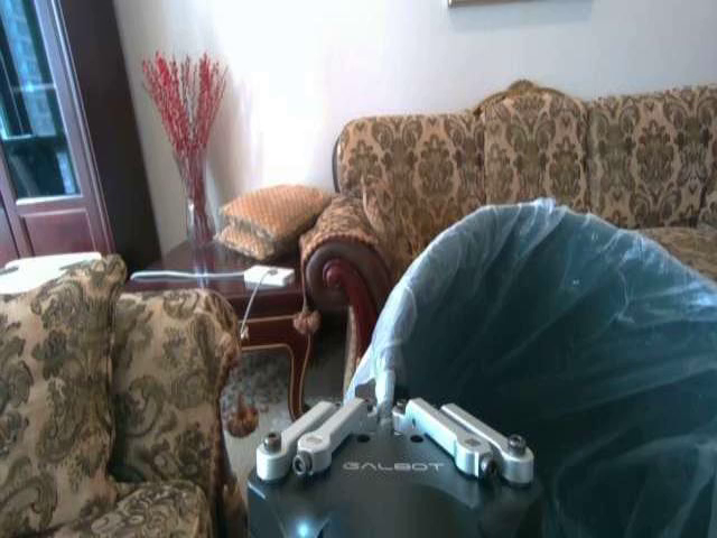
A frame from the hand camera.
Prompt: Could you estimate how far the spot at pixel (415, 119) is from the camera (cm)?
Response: 185.5 centimetres

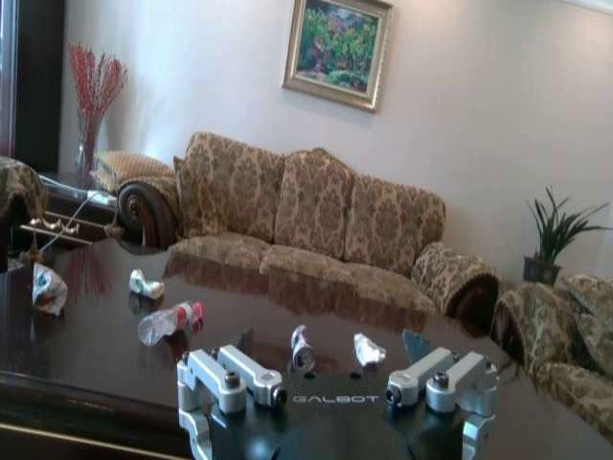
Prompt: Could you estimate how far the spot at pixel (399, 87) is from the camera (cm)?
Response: 262.0 centimetres

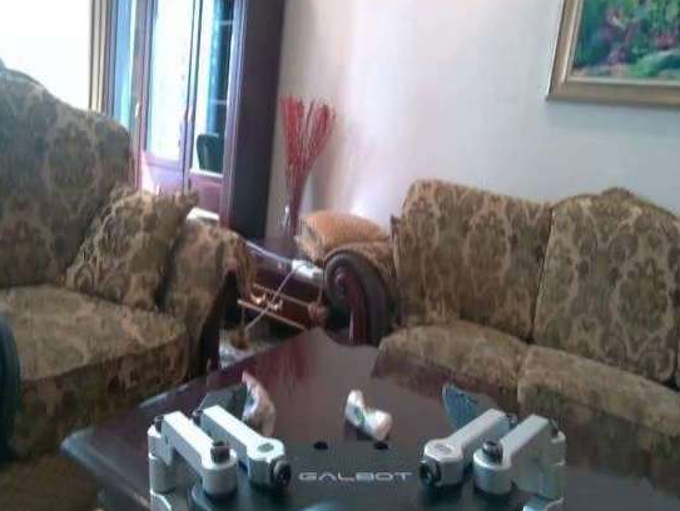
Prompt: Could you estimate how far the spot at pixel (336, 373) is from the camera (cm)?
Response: 107.1 centimetres

